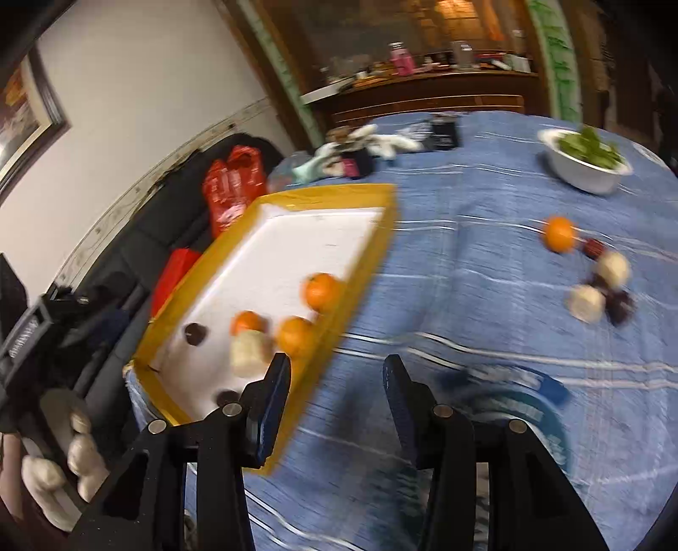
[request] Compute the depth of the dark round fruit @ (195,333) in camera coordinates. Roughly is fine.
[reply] roughly 26 centimeters
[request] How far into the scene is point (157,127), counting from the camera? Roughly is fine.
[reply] roughly 95 centimeters
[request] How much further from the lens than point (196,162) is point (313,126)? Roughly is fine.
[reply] roughly 36 centimeters
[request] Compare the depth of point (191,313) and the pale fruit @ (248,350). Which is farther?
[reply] point (191,313)
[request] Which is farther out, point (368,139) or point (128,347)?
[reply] point (128,347)
